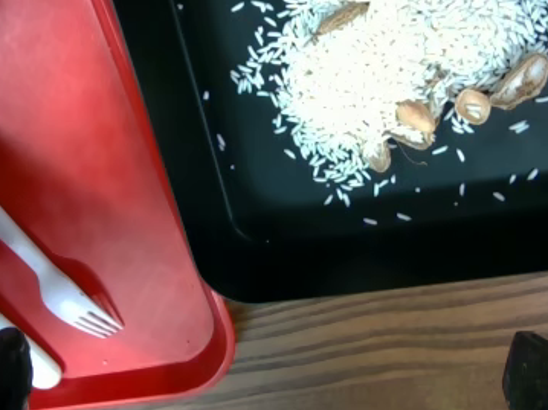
three-part TCP move to the plain brown expanse @ (368, 371) - right by 6 cm; down by 15 cm; forward by 14 cm
the black tray @ (283, 247) forward separation from the fingertips along the gripper's axis - 15 cm
